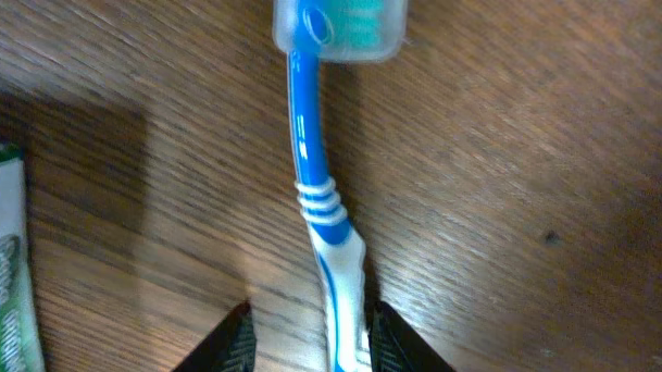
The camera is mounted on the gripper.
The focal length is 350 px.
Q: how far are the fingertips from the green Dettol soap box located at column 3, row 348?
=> 71 mm away.
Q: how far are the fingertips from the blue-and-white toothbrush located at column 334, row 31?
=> 71 mm away.
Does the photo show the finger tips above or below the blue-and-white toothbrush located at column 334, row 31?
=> The finger tips appear below the blue-and-white toothbrush located at column 334, row 31 in the photo.
